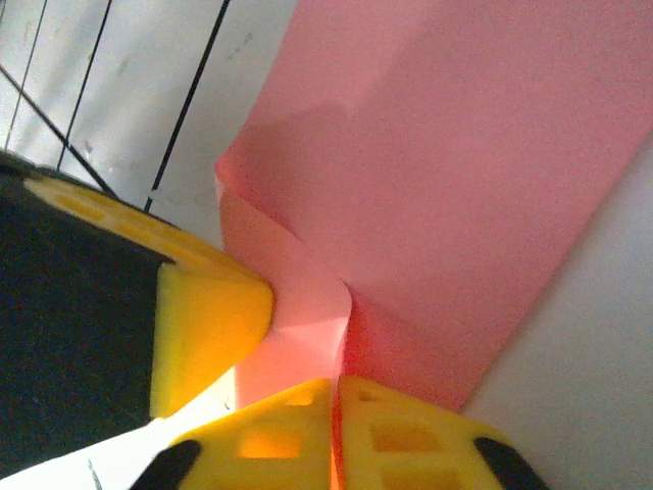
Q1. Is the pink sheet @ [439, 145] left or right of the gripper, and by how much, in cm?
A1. right by 2.3

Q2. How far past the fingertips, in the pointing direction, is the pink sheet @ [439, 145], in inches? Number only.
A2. 0.9

